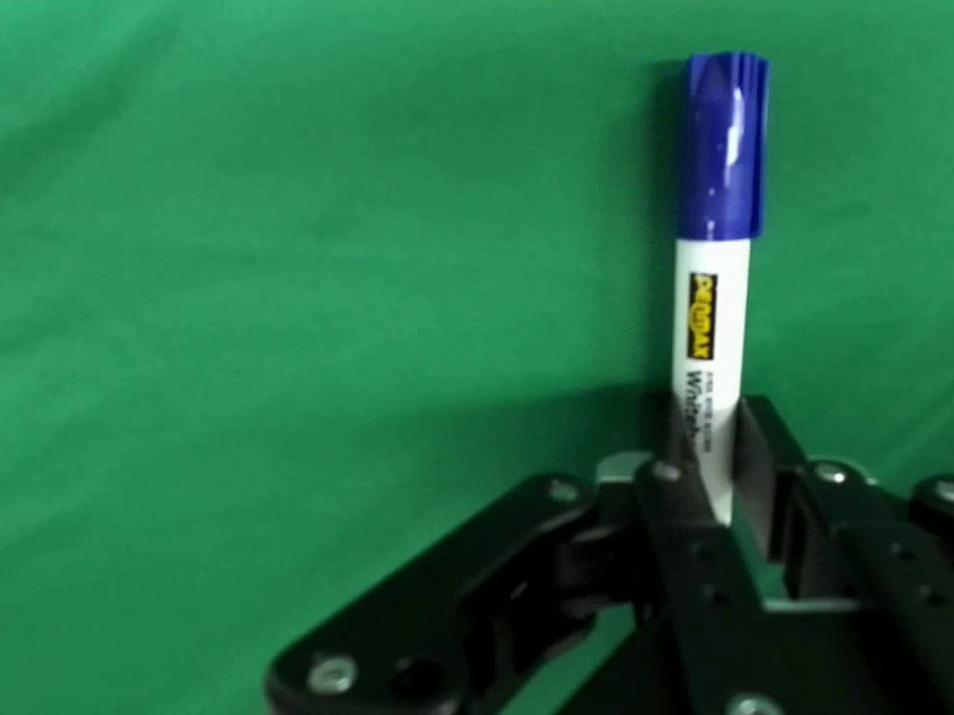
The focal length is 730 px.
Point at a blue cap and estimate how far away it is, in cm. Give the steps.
Location: (719, 216)
Edge pixels: (720, 239), (727, 53)
Size in pixels = √((727 − 720)² + (239 − 53)²) = 186 px
Real size ≈ 3.6 cm
Depth = focal length × real size ÷ size in pixels = 730 × 3.6 ÷ 186 = 14.1 cm
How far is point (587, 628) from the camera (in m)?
0.124
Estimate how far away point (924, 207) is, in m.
0.168
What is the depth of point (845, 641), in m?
0.091
